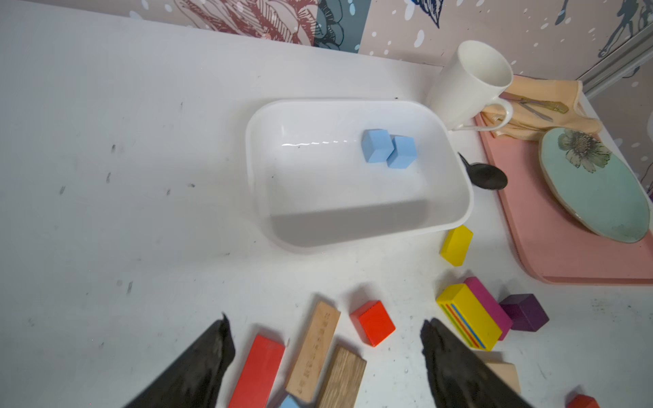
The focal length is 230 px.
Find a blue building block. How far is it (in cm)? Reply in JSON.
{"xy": [377, 145], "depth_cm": 30.3}
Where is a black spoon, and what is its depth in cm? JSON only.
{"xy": [488, 177], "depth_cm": 34.0}
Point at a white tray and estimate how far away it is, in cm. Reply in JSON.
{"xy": [327, 199], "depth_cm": 29.1}
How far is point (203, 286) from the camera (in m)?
0.23
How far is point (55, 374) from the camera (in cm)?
18.5
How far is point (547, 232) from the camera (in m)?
0.34
